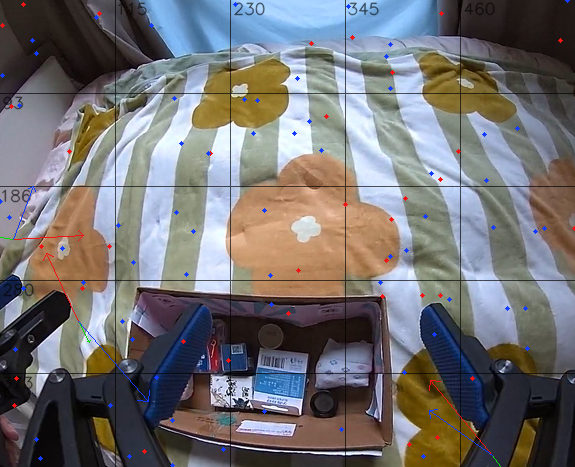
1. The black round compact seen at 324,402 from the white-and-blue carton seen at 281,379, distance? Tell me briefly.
Roughly 2.4 in in a straight line.
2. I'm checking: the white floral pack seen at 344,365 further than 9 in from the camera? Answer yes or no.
Yes.
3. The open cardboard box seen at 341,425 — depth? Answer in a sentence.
The open cardboard box seen at 341,425 sits about 10.3 in away.
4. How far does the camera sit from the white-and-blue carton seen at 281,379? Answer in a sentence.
I'd estimate 12.7 in.
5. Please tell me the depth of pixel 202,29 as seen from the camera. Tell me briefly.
Approximately 29.6 in.
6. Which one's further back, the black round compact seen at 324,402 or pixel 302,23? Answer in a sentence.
That's pixel 302,23.
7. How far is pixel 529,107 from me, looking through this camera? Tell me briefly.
Depth: 17.6 in.
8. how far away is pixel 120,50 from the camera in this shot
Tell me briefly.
27.2 in or so.
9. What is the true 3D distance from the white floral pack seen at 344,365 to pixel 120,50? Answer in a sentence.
I get 42.6 in.
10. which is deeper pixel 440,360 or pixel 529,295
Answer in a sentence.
Pixel 529,295 is further.
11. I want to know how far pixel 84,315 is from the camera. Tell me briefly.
Close to 17.1 in.
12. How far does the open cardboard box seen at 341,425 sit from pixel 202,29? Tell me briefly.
roughly 43.2 in
